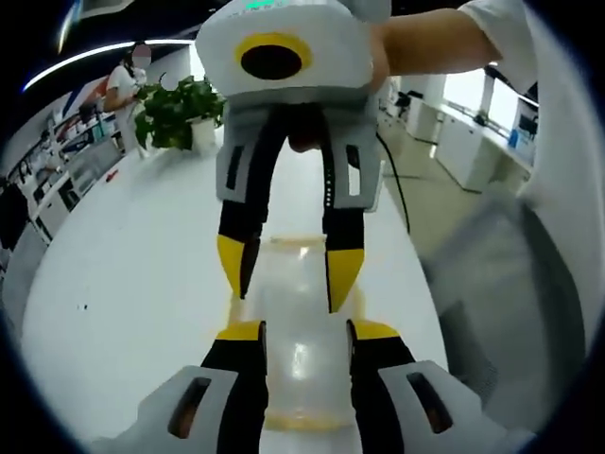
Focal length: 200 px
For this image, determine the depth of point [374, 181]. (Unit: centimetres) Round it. The depth is 10 cm.
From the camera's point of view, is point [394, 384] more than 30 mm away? yes
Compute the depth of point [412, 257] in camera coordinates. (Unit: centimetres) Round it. Point [412, 257] sits about 28 cm away.
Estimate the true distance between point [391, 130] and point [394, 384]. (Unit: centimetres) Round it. About 403 cm, straight-line.
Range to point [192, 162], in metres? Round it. Somewhere near 0.52 m.
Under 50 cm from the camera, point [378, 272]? yes
